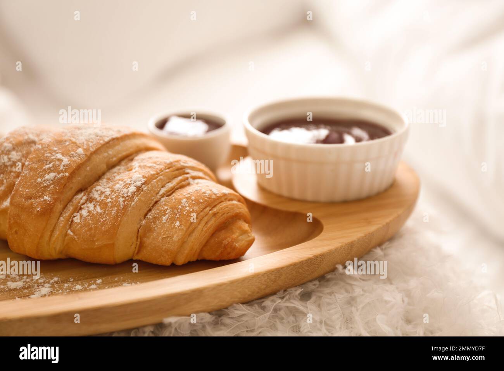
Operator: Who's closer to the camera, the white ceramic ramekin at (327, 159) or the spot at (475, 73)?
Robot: white ceramic ramekin at (327, 159)
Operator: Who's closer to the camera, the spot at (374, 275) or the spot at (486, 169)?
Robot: spot at (374, 275)
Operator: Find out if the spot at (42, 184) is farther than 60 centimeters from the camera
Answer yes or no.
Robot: No.
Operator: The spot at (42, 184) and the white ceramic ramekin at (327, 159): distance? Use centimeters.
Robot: 15.1
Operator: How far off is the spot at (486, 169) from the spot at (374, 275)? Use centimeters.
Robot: 13.9
